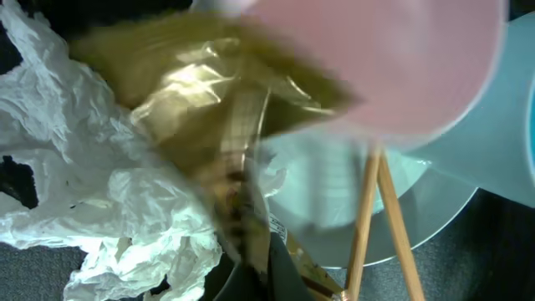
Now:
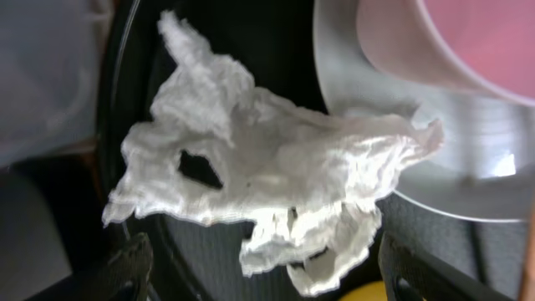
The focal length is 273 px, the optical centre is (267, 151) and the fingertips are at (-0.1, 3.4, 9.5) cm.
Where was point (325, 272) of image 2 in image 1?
out of view
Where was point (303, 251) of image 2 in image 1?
[139, 286]
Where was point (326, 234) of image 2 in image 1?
[161, 269]
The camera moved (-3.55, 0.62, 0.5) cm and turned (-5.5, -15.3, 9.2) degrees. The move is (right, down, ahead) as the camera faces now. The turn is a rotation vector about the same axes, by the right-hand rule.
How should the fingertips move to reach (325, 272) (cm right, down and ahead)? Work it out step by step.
Same point in image 1: out of view, so can't triangulate
Estimated depth ≈ 14.5 cm
Right of the camera = (x − centre x) × depth ÷ focal length = (325 − 267) × 14.5 ÷ 273 = 3.1 cm
Down from the camera = (y − centre y) × depth ÷ focal length = (272 − 151) × 14.5 ÷ 273 = 6.4 cm
From the fingertips = (right, down, depth) − fingertips = (3.1, 6.4, 14.5) − (-0.1, 3.4, 9.5) = (3.2, 3.0, 5.0) cm
Between the fingers? no
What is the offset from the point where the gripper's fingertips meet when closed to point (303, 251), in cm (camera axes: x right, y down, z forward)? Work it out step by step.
Same point in image 1: (139, 286)
Lens distortion: small
Corrected for the turn = (139, 286) rotated by (5.5, 15.3, -9.2) degrees = (241, 258)
Parallax in x = 241 − 303 = -62 px
Pixels from centre = 241 − 267 = -26 px
Depth = (focal length × move right − pixels from centre × move ahead) ÷ parallax = (273 × (-3.55) − (-26) × 0.5) ÷ (-62) = (-969.15 − (-13)) ÷ (-62) = -956.15 ÷ (-62) = 15.4 cm
Right of the camera = (x − centre x) × depth ÷ focal length = (303 − 267) × 15.4 ÷ 273 = 2.0 cm
Down from the camera = (y − centre y) × depth ÷ focal length = (251 − 151) × 15.4 ÷ 273 = 5.6 cm
From the fingertips = (right, down, depth) − fingertips = (2.0, 5.6, 15.4) − (-0.1, 3.4, 9.5) = (2.1, 2.2, 5.9) cm
Between the fingers? no
